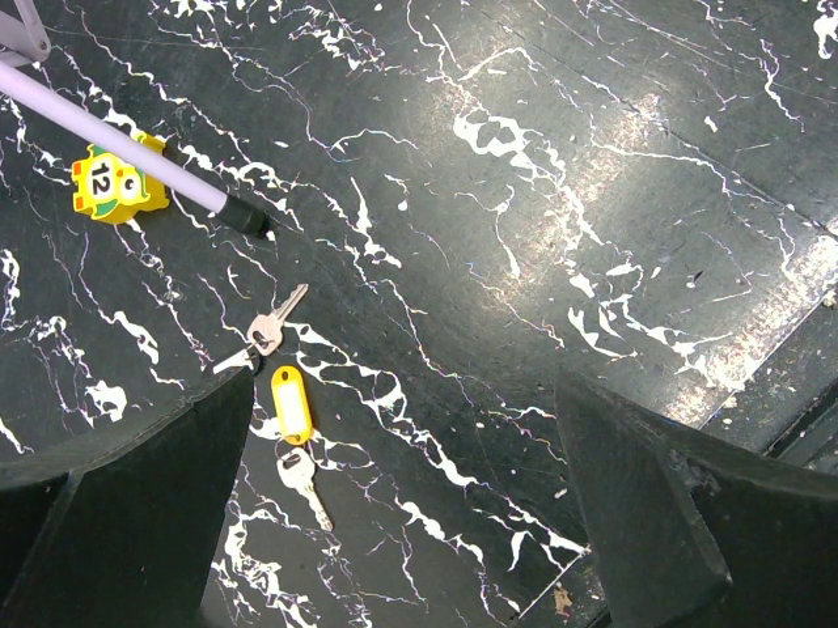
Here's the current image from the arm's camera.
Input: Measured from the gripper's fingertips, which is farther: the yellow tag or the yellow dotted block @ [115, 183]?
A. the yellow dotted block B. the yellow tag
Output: A.
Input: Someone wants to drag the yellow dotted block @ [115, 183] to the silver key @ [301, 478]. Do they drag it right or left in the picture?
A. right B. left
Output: A.
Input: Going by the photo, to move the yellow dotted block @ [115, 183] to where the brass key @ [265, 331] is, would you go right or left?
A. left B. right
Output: B.
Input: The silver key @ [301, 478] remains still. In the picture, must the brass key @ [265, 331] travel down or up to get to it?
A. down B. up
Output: A.
